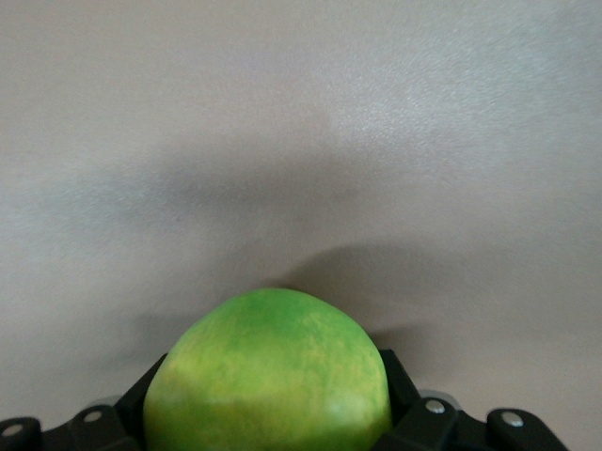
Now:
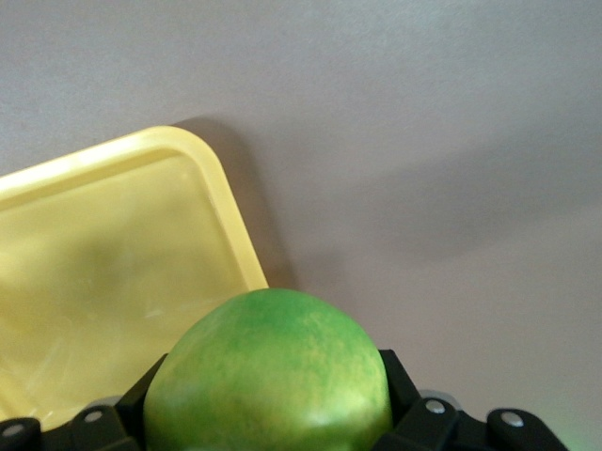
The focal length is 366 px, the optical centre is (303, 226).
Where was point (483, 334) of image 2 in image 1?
out of view
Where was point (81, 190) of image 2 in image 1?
out of view
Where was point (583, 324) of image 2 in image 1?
out of view
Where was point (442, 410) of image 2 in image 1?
on the gripper
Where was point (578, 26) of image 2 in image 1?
out of view
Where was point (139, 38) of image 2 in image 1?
out of view
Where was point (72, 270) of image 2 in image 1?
out of view
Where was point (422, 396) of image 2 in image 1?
on the gripper
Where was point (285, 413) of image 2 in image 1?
moved
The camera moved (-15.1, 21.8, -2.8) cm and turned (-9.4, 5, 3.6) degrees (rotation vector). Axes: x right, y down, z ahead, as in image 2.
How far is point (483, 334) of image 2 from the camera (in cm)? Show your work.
In image 1: out of view, so can't triangulate
Depth by eye ~ 32.6 cm
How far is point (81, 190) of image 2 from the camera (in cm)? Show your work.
In image 1: out of view, so can't triangulate
Depth by eye ~ 27.0 cm
